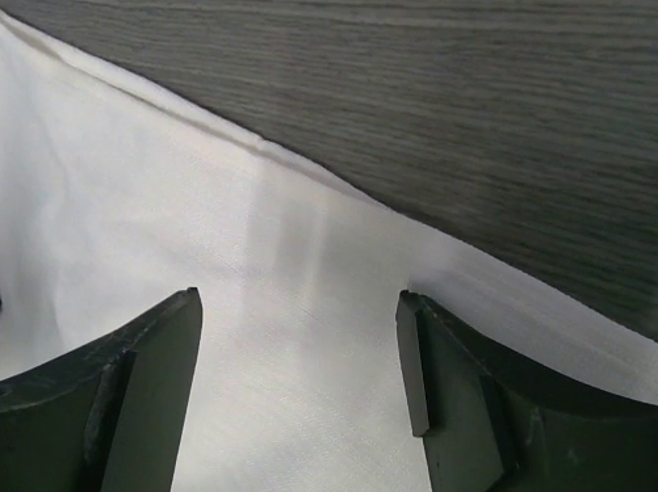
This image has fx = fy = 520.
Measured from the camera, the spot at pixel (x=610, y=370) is 12.6 cm away.
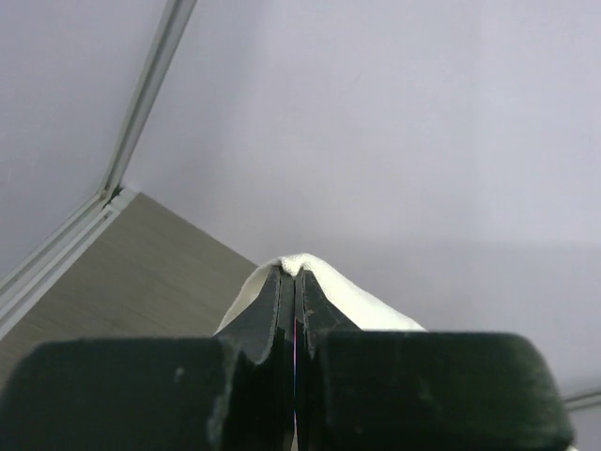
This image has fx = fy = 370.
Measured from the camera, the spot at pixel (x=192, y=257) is 77.3 cm away.
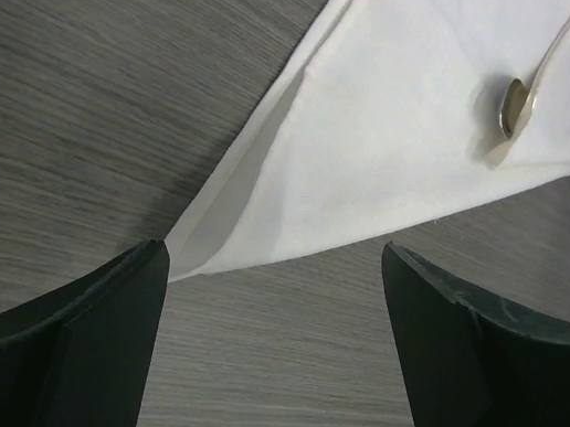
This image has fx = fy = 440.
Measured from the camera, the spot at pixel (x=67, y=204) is 18.3 cm away.
